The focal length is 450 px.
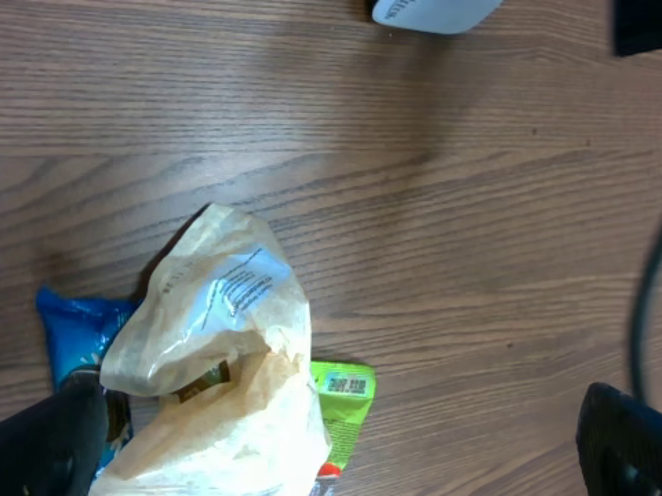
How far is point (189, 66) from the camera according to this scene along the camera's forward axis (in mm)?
292

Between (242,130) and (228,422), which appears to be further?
(242,130)

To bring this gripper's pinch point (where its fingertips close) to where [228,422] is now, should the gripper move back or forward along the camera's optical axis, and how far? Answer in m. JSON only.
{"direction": "forward", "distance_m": 0.125}

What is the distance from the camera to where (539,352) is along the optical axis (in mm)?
415

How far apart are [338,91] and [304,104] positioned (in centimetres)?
2.9

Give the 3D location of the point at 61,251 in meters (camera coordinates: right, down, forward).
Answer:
(-0.164, 0.002, 0.273)

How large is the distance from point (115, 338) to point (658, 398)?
0.54 metres

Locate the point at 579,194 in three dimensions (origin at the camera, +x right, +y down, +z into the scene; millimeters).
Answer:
(236, -50, 419)

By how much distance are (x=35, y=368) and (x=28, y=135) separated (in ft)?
0.46

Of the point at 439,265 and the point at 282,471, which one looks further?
the point at 439,265

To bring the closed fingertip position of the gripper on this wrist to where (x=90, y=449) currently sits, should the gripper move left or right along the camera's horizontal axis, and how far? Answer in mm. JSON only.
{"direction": "left", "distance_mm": 47}

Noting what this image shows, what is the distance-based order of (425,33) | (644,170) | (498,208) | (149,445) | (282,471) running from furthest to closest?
(644,170) → (498,208) → (425,33) → (282,471) → (149,445)

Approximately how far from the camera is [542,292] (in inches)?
16.17

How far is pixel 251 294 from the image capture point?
24.6 centimetres

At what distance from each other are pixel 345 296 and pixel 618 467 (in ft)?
0.87

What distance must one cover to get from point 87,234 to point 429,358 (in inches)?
10.64

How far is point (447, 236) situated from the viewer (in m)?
0.37

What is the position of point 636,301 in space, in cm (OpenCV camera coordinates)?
(31.7, 5.5, 45.7)

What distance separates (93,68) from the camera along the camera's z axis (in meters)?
0.27

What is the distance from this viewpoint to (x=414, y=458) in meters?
0.37

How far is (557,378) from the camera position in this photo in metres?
0.42

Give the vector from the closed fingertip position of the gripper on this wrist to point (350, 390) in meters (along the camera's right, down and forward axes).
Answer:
(0.015, 0.073, 0.239)

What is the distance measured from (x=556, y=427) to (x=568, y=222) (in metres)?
0.20

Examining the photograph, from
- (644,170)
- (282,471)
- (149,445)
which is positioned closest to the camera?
(149,445)

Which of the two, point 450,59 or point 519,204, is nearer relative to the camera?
point 450,59

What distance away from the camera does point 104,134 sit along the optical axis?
0.28m

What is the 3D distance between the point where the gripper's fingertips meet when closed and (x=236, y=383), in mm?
167
